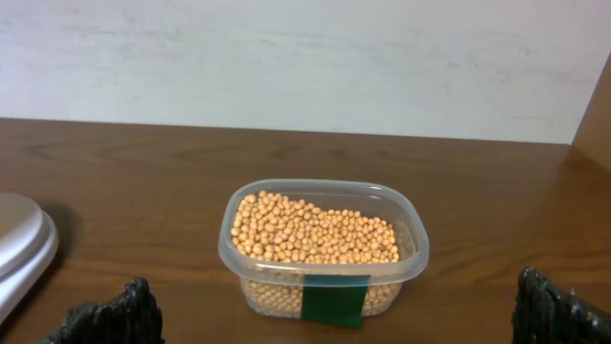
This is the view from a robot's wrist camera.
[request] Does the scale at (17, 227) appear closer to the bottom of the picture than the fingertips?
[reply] No.
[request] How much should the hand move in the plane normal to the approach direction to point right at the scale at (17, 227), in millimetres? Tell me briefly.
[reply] You'd move 259mm to the left and 81mm down.
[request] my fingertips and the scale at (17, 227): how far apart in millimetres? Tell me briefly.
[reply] Roughly 326mm.
